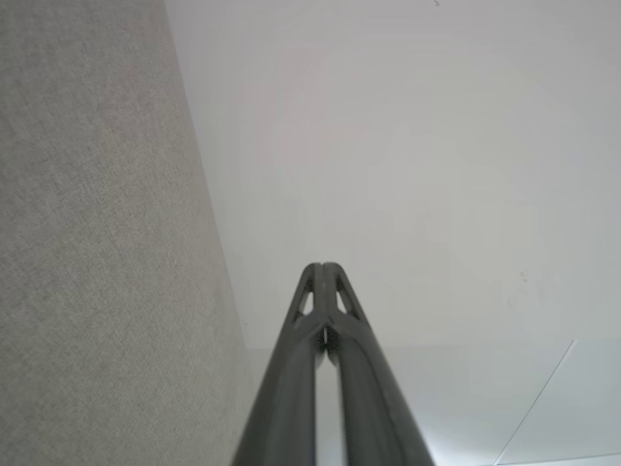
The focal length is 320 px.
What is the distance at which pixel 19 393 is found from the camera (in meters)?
0.156

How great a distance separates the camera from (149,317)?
0.261m

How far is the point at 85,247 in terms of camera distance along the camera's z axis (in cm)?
19.7

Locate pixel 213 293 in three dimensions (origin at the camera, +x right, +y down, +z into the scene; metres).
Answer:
(-0.123, 0.076, 0.414)

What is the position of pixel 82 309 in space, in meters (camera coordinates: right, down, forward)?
(-0.135, 0.045, 0.193)

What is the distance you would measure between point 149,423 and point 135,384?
0.136 feet

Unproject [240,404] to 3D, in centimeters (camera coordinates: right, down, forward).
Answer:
(-11.2, 27.5, 52.7)

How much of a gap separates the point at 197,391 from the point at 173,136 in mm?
266

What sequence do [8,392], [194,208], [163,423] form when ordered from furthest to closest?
[194,208], [163,423], [8,392]

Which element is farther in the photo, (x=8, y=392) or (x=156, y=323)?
(x=156, y=323)

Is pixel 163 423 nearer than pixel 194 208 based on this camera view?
Yes

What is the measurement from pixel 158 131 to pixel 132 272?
129 mm

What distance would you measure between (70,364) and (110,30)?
22.3cm

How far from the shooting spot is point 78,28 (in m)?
0.194

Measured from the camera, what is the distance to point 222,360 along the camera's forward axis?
1.422 ft

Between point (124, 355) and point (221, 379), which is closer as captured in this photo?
point (124, 355)

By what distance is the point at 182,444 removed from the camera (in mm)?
313

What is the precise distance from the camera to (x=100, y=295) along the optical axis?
0.208 m

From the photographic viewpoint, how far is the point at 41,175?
168 millimetres

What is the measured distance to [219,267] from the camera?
45.1 centimetres

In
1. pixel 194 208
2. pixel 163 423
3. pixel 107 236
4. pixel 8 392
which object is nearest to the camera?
pixel 8 392

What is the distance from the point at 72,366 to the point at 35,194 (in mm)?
98

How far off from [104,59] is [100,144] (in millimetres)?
61
